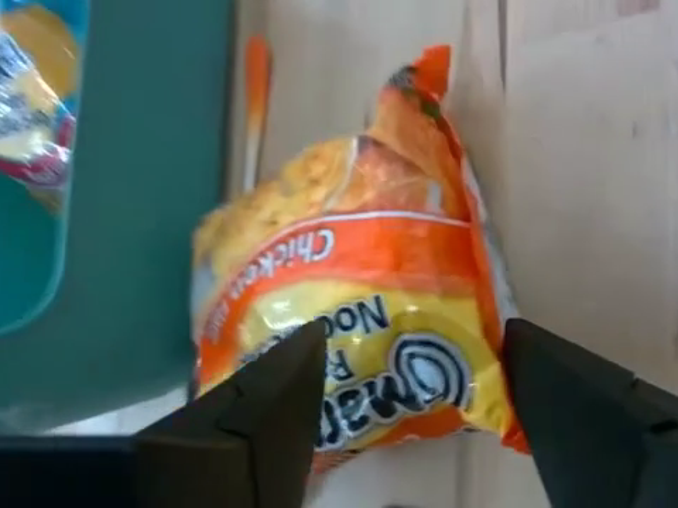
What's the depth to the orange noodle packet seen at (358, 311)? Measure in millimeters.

110 mm

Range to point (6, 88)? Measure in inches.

8.1 in

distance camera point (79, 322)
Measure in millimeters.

172 mm

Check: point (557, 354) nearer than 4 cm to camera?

no

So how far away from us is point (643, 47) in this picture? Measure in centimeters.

12.3 cm

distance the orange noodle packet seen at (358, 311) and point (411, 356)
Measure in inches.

0.7 in

